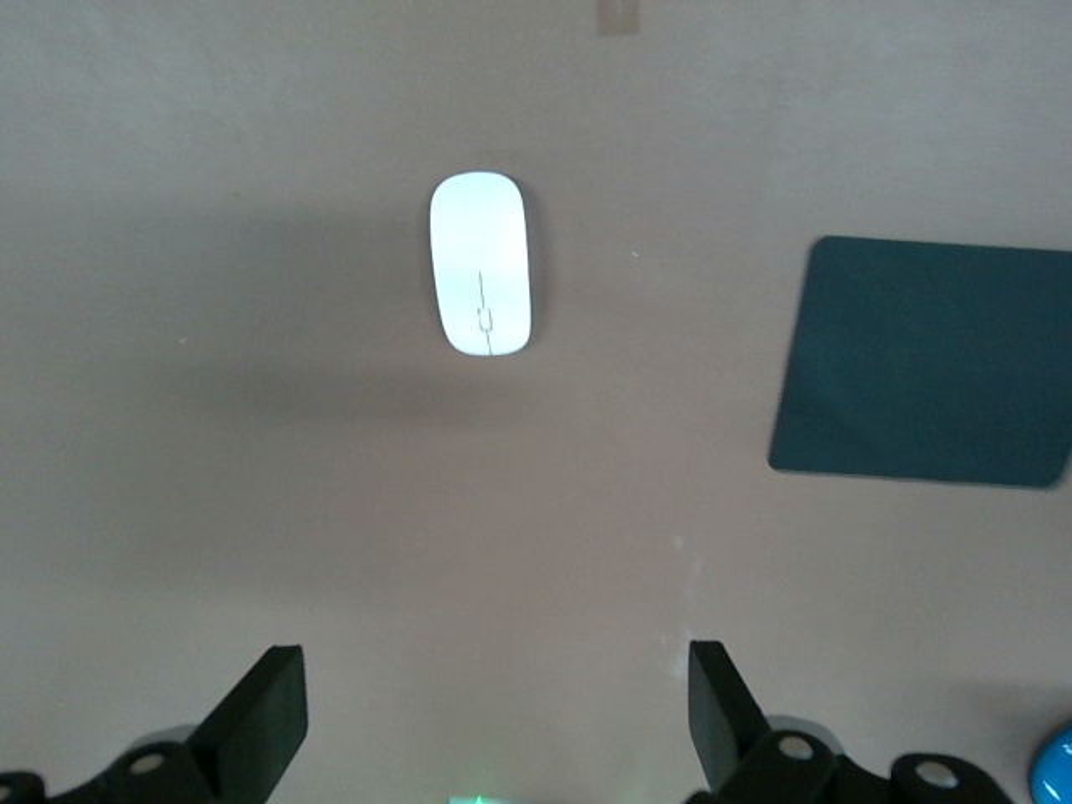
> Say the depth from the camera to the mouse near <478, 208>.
Approx. 38.5 centimeters
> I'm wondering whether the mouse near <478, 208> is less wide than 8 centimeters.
Yes
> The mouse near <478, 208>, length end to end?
Approx. 11.2 centimeters
